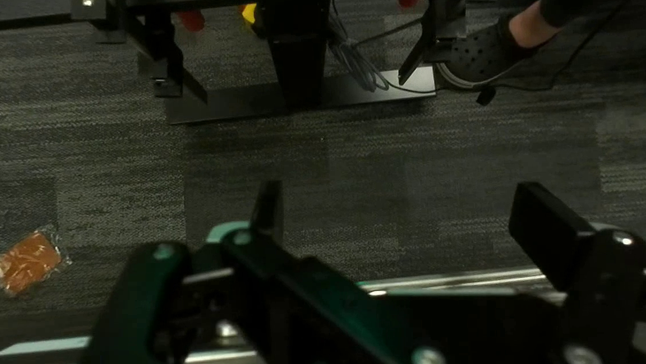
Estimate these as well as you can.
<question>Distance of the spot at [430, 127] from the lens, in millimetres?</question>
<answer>1053 mm</answer>
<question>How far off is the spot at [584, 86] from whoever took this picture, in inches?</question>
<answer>41.5 in</answer>
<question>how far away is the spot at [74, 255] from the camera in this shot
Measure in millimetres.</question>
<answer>1018 mm</answer>
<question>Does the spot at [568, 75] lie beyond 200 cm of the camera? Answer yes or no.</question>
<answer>no</answer>
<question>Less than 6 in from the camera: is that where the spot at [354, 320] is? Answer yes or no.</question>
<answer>yes</answer>
